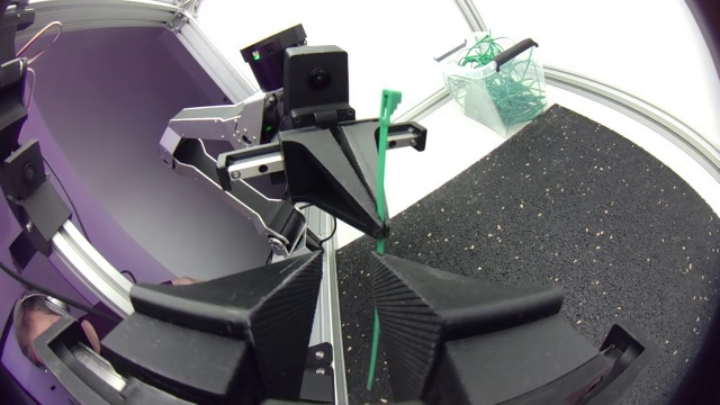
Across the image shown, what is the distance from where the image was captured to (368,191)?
0.430ft

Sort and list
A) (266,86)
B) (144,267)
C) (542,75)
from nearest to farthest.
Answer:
(266,86), (542,75), (144,267)

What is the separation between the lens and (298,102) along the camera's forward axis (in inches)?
7.04

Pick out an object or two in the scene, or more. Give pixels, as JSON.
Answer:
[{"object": "tie", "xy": [383, 169]}, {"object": "transparent bin", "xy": [494, 78]}]

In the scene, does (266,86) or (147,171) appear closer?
(266,86)

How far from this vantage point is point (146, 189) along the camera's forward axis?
1274 millimetres

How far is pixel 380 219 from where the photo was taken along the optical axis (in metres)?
0.119

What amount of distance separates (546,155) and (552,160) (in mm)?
18

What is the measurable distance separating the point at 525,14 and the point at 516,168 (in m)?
0.433

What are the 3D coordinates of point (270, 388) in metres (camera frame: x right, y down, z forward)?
(-0.021, 0.052, 0.050)

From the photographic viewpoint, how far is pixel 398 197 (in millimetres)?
549

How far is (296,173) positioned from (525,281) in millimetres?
292

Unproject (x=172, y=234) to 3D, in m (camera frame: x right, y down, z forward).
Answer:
(-1.104, 0.280, 1.306)

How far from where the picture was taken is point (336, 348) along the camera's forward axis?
1.103 feet

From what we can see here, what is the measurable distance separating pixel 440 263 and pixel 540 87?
1.362 ft

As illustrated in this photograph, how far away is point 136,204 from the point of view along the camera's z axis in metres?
1.154

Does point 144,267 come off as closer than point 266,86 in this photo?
No

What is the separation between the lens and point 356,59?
69.3 centimetres
